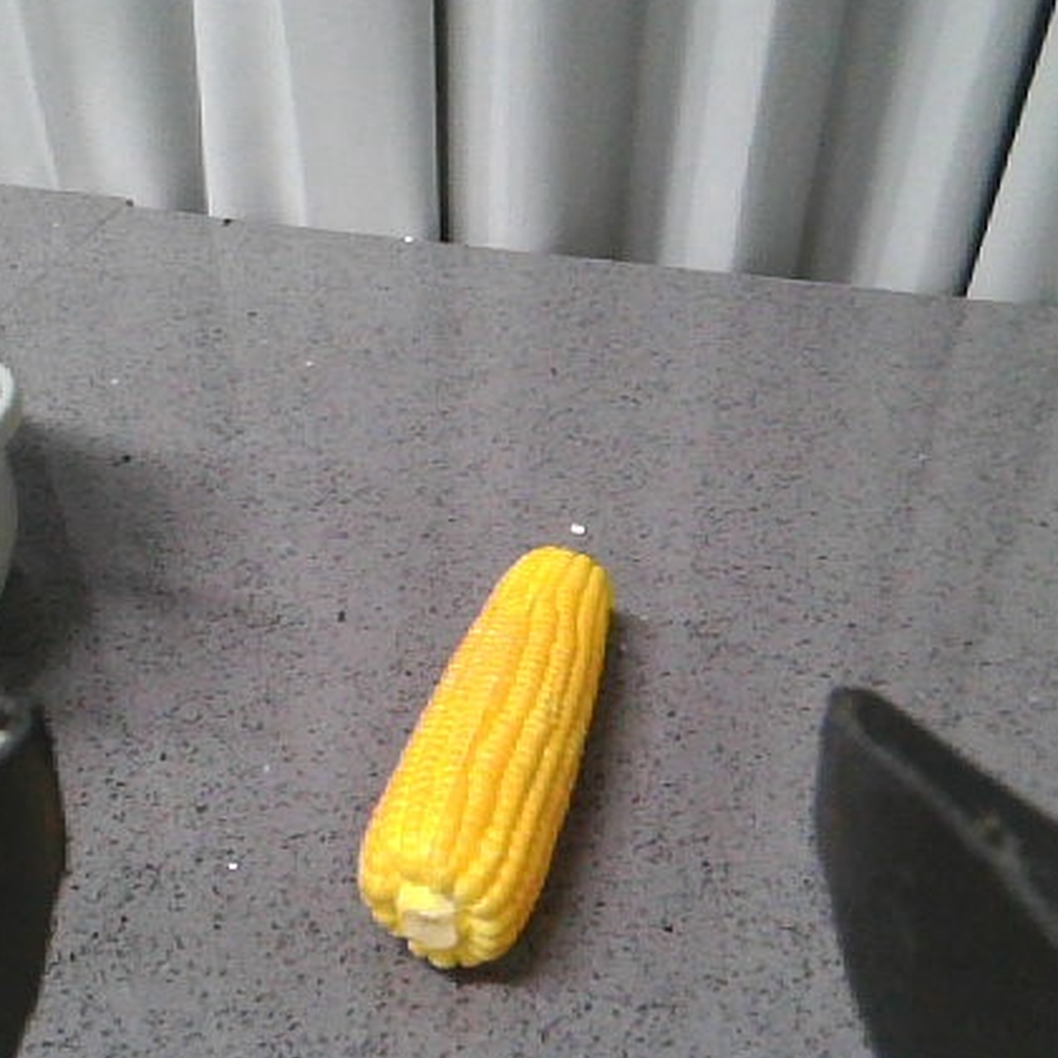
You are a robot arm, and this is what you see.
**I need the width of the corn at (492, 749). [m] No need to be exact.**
0.05 m.

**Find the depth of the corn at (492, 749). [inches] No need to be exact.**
14 in.

